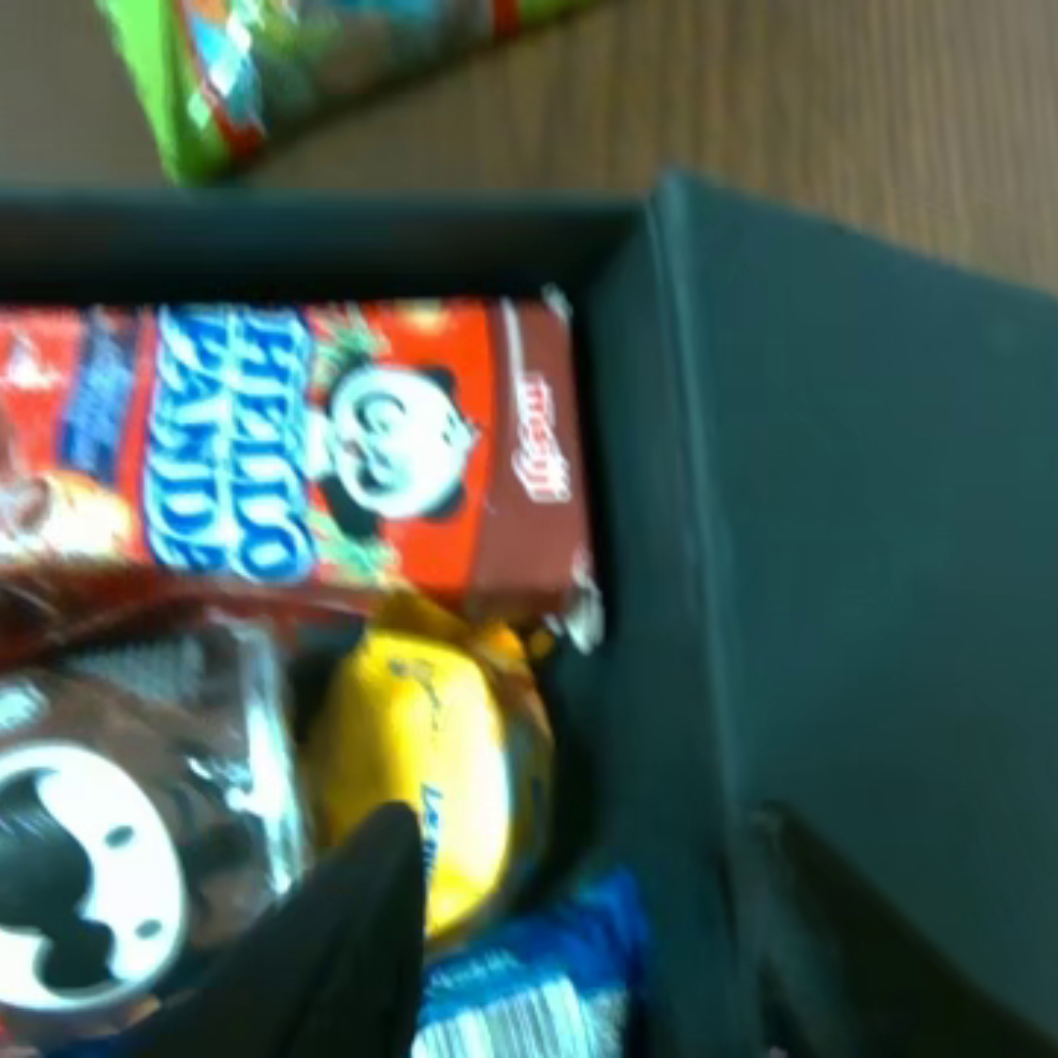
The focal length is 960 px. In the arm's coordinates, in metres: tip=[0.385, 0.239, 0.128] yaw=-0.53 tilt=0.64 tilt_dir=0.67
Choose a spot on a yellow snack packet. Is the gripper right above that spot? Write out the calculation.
Yellow snack packet: at (433, 736)
Going straight down, the gripper lands at: (453, 786)
Offset right in the image ≈ -0.003 m
Offset up in the image ≈ 0.009 m
Image right, in the arm's axes = (cos(yaw), sin(yaw)) = (cos(-0.53), sin(-0.53)) = (0.863, -0.506)
Image up, in the arm's axes = (-sin(yaw), cos(yaw)) = (0.506, 0.863)
Move = offset right * image right + offset up * image up = -0.003 * (0.863, -0.506) + 0.009 * (0.506, 0.863) = (0.002, 0.009) m
New position = tip + move = (0.385, 0.239) + (0.002, 0.009) = (0.387, 0.248) m
Length of the move = sqrt(0.002^2 + 0.009^2) = 0.009 m
Lined up (within 0.02 m)? 0.009 < 0.02, so yes
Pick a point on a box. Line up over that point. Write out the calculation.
Box: at (962, 753)
Going straight down, the gripper lands at: (453, 786)
Offset right in the image ≈ 0.110 m
Offset up in the image ≈ 0.004 m
Image right, in the arm's axes = (cos(yaw), sin(yaw)) = (cos(-0.53), sin(-0.53)) = (0.863, -0.506)
Image up, in the arm's axes = (-sin(yaw), cos(yaw)) = (0.506, 0.863)
Move = offset right * image right + offset up * image up = 0.110 * (0.863, -0.506) + 0.004 * (0.506, 0.863) = (0.097, -0.052) m
New position = tip + move = (0.385, 0.239) + (0.097, -0.052) = (0.482, 0.187) m
Length of the move = sqrt(0.097^2 + (-0.052)^2) = 0.110 m
Lined up to begin with (within 0.02 m)? 0.110 >= 0.02, so no
